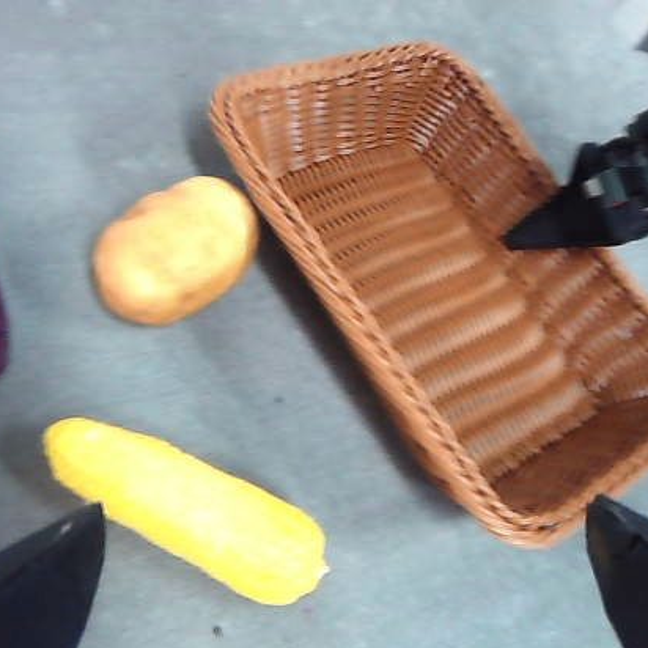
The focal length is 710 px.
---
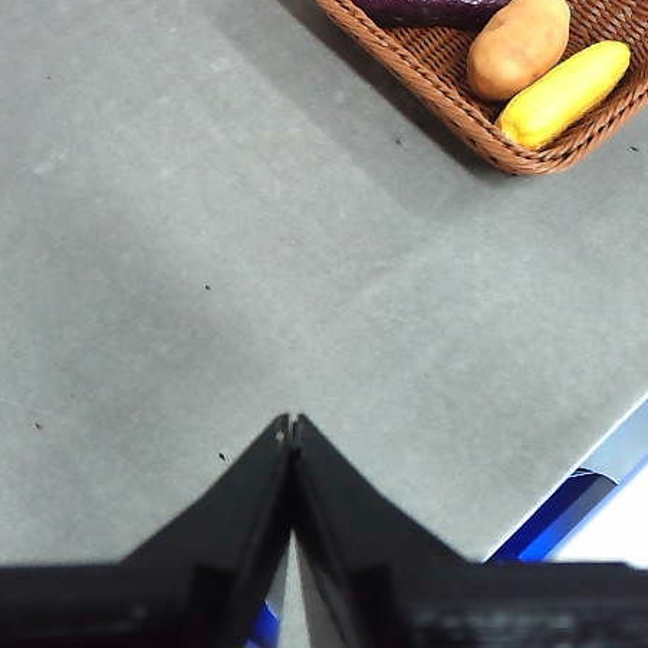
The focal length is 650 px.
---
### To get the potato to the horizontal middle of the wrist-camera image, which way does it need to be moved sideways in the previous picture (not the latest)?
right

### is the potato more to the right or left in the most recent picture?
right

